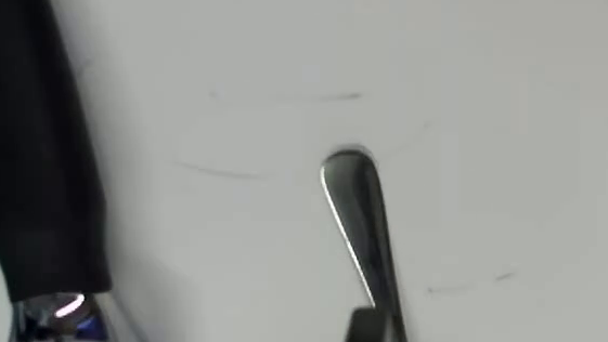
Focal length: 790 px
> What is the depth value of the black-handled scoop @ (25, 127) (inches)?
10.2
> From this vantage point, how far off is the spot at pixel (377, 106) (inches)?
10.7
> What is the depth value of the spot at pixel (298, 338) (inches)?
11.2
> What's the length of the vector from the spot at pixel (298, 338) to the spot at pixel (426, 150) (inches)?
3.2
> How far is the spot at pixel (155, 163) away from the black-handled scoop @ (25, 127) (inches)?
1.6
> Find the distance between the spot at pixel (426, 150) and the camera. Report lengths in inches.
10.7
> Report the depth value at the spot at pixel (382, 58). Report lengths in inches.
10.6
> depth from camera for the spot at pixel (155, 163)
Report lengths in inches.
11.0
